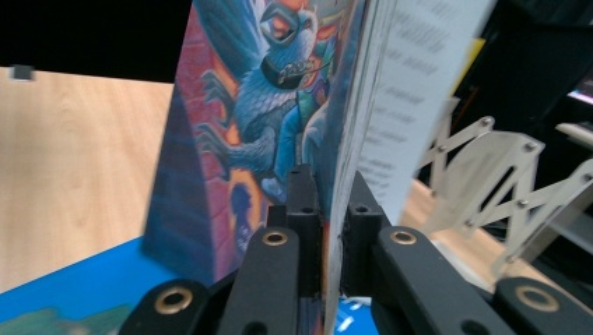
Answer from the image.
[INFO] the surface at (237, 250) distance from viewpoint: 17 cm
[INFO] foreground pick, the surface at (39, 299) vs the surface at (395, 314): the surface at (395, 314)
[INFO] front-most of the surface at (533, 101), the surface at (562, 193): the surface at (562, 193)
